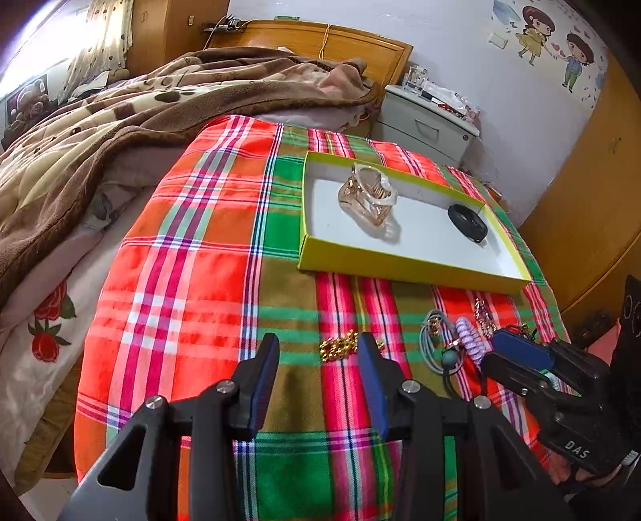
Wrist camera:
- d(point (347, 227), point (398, 214)) (m): 0.08
- range to point (347, 227) (m): 0.23
- point (398, 214) depth (from camera) (m): 0.27
- point (478, 158) distance from viewpoint (m): 0.97
- depth reading for point (489, 319) (m): 0.21
- Euclidean point (420, 351)–point (489, 319) (m): 0.11
- dist point (478, 158) to point (320, 76) (m): 0.87
